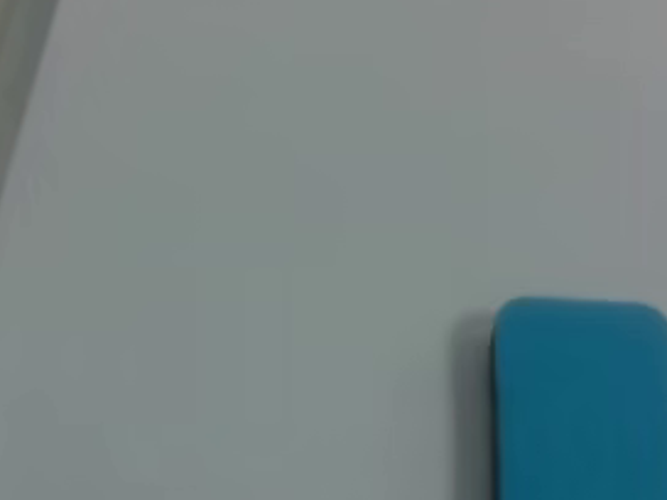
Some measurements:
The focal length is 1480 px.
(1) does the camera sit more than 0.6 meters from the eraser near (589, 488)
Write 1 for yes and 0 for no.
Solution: 0
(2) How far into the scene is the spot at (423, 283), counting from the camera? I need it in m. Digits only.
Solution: 0.418
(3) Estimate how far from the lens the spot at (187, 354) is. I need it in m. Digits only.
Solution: 0.398
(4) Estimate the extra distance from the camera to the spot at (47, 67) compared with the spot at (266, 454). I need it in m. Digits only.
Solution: 0.077
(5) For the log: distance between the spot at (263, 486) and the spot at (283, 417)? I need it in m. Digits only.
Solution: 0.022
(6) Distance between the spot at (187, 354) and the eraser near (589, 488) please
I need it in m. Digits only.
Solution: 0.112
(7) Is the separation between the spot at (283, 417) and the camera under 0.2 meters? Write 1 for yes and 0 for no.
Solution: 0
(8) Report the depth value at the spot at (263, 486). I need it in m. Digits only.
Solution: 0.374
